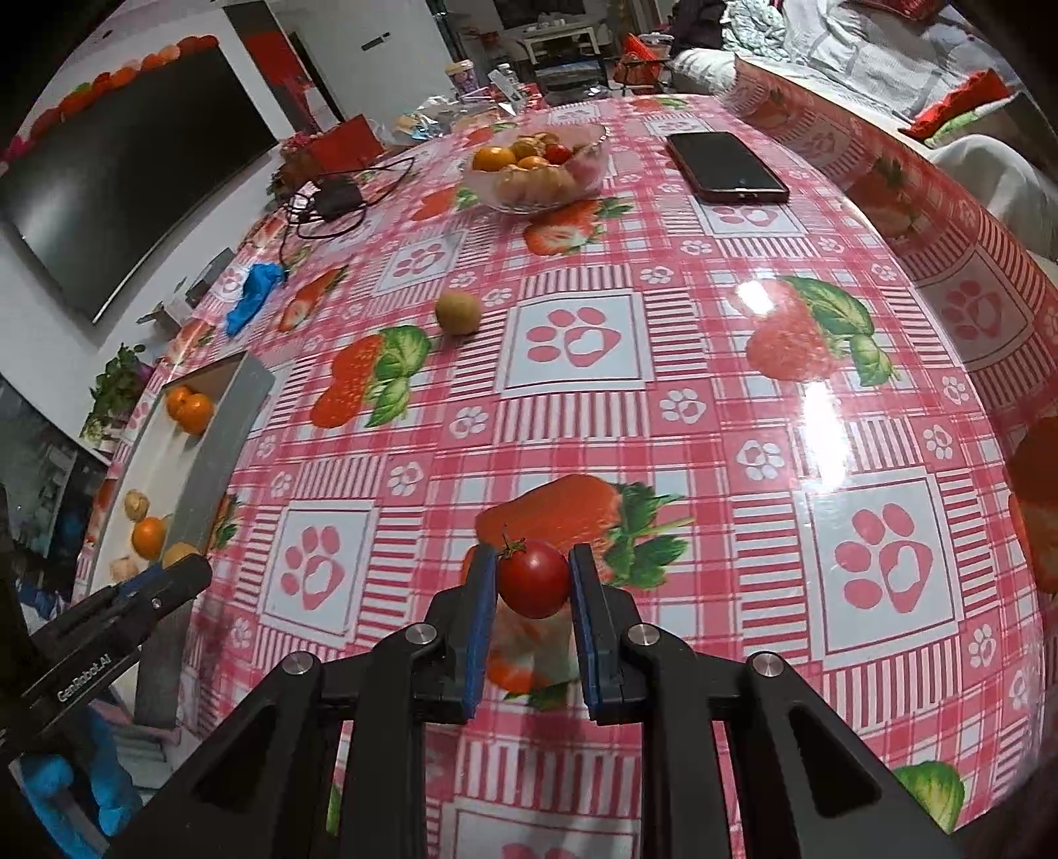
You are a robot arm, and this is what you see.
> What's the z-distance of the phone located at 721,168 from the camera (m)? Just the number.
0.243
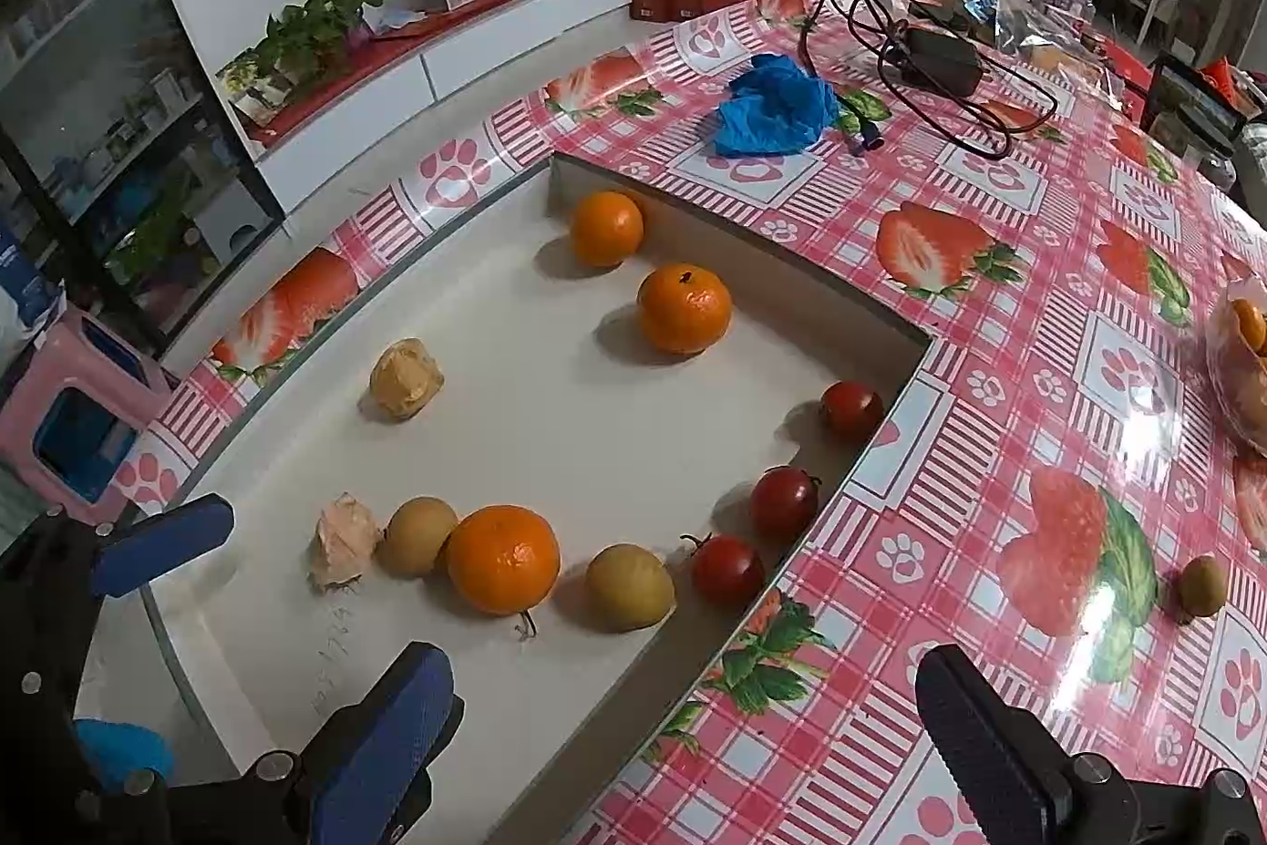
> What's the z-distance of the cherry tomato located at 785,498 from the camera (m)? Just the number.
0.177
